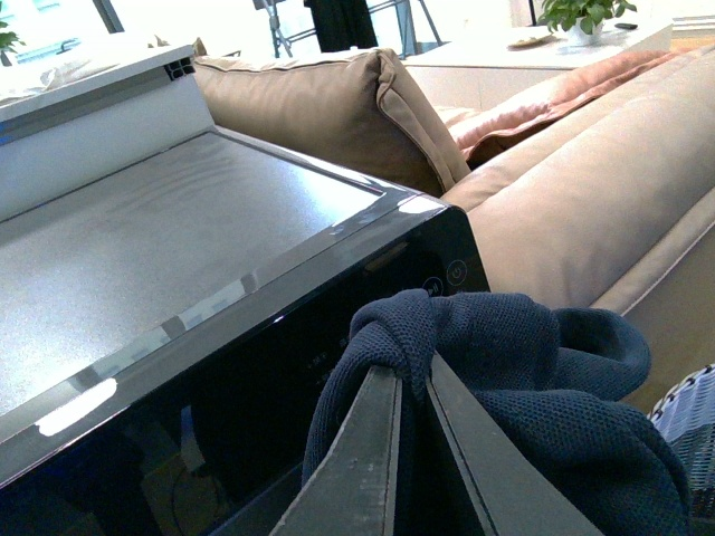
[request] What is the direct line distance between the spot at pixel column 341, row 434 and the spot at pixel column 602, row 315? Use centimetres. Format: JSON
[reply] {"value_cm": 11.3}
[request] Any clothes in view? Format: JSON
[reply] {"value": true}
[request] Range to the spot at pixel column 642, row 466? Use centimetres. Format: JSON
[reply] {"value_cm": 8.7}
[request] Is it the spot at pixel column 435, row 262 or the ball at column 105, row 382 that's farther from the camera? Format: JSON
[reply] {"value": null}
